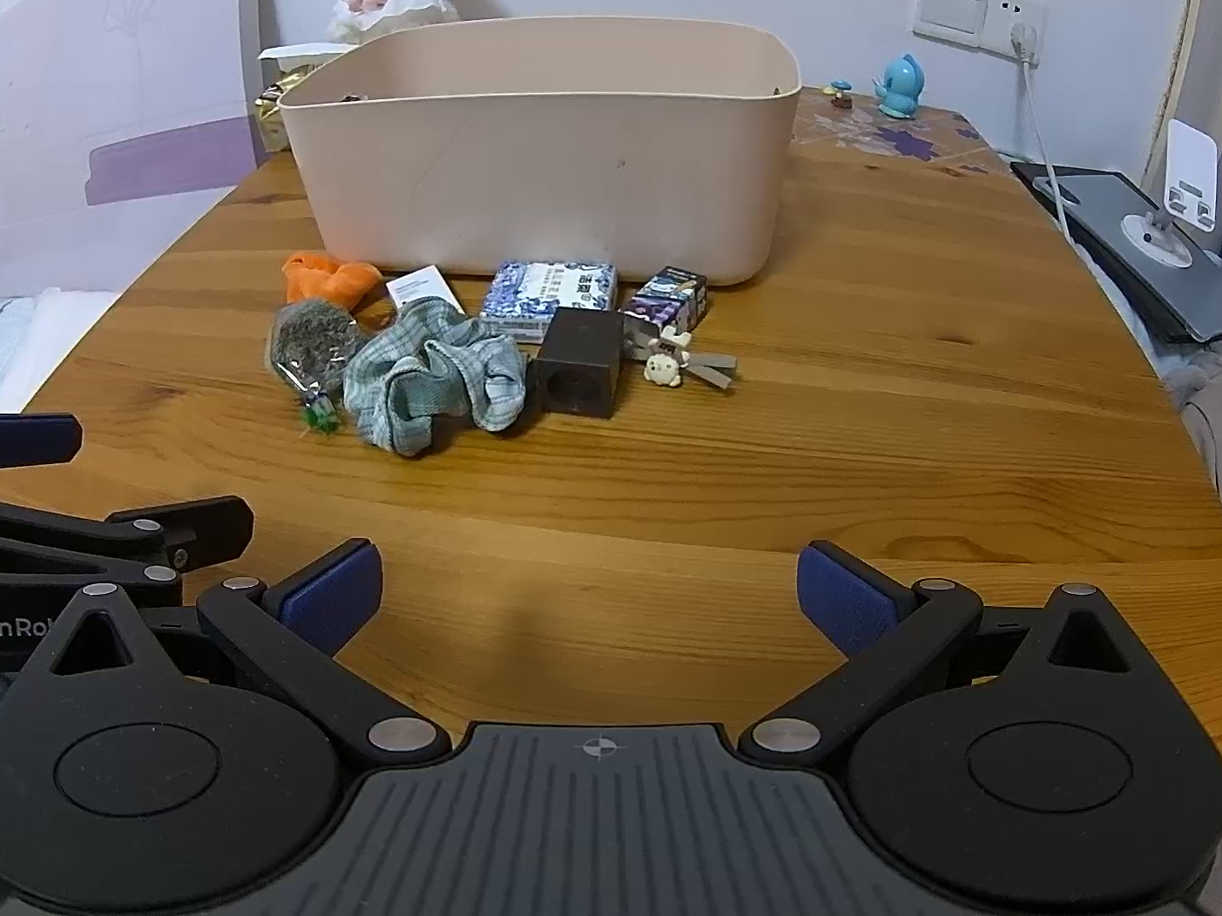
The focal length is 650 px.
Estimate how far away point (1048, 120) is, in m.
0.628
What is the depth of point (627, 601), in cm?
22.9
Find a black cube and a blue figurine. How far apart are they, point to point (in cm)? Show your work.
Black cube: at (581, 352), depth ≈ 28.1 cm
Blue figurine: at (905, 80), depth ≈ 57.5 cm
Offset in the image plane ≈ 45.8 cm
Depth offset = 57.5 - 28.1 = 29.4 cm
Distance = √(offset in the image plane² + depth offset²) = √(45.8² + 29.4²) = 54.4 cm
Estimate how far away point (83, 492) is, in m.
0.264
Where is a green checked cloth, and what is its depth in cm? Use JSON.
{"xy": [435, 363], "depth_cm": 26.7}
